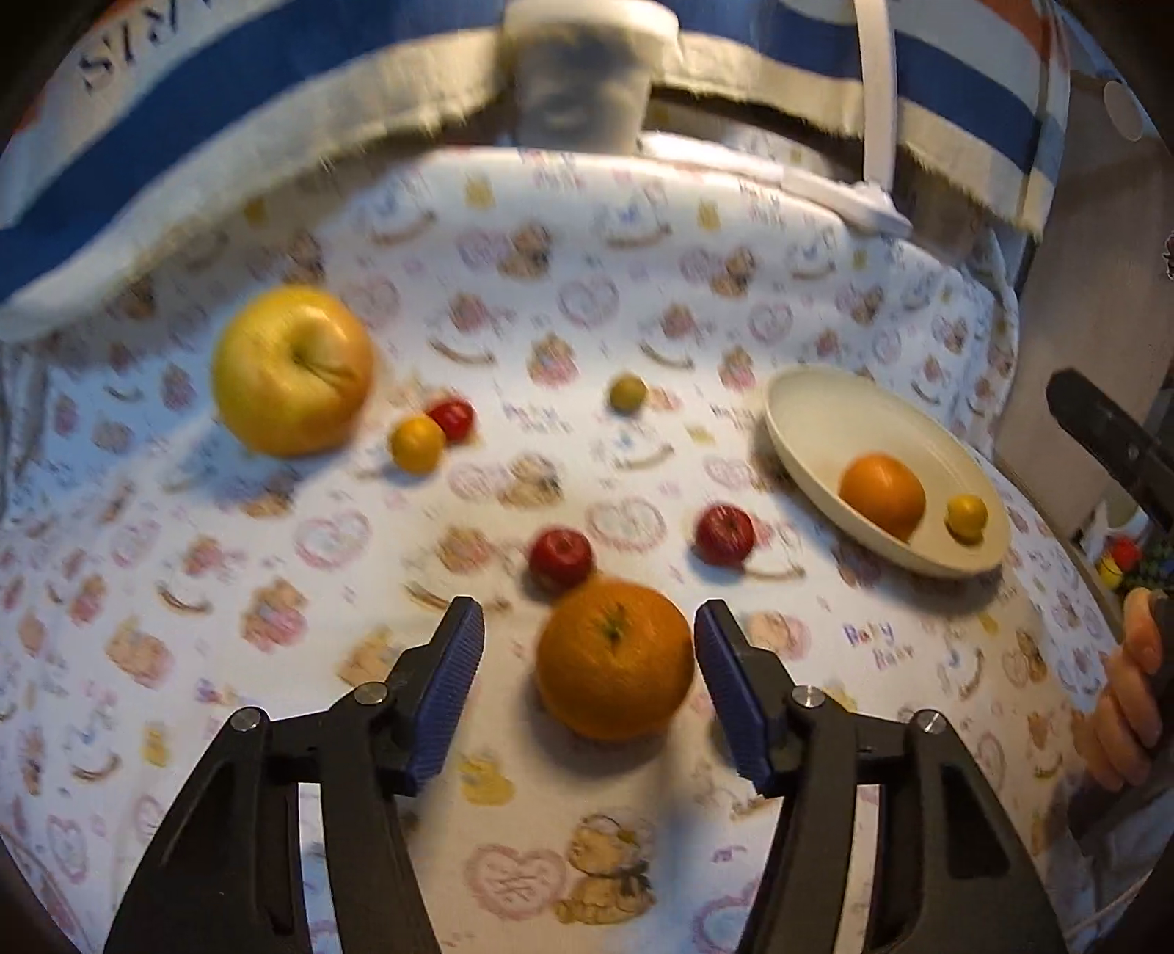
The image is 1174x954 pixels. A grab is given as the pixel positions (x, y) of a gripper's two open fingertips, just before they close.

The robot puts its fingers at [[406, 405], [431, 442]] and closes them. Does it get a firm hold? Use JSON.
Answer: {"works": false, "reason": "finger_hits_object"}

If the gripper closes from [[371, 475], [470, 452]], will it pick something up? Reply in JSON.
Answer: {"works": true}

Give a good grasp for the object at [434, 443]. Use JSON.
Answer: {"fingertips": [[378, 472], [462, 454]]}

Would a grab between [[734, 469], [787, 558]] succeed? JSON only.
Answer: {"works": false, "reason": "misses"}

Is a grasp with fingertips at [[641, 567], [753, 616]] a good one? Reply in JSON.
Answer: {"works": false, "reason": "misses"}

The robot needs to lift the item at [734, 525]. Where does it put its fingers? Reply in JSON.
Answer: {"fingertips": [[671, 523], [769, 572]]}

